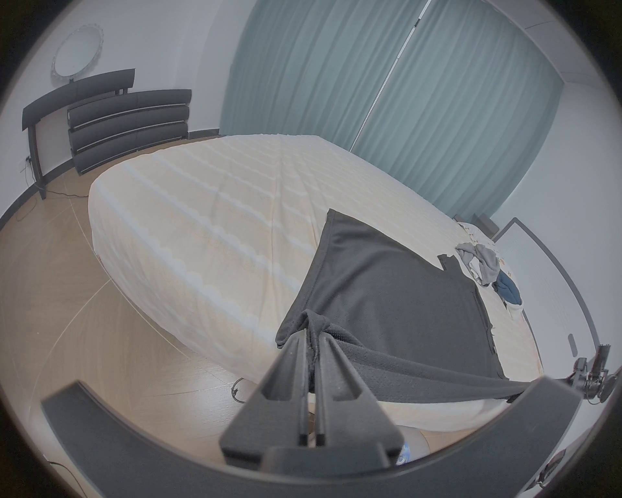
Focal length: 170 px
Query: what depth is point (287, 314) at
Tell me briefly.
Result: 18.8 cm from the camera.
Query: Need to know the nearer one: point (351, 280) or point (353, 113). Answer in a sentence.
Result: Pretty sure it's point (351, 280).
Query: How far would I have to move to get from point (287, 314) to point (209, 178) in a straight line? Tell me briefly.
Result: Looks like 31.6 cm.
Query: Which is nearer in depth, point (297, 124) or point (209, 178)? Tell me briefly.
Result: Point (209, 178), I think.
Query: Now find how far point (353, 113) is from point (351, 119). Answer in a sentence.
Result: It comes to 6.2 cm.
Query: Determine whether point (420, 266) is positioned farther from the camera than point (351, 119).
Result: no
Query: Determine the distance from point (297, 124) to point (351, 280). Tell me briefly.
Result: roughly 177.3 cm
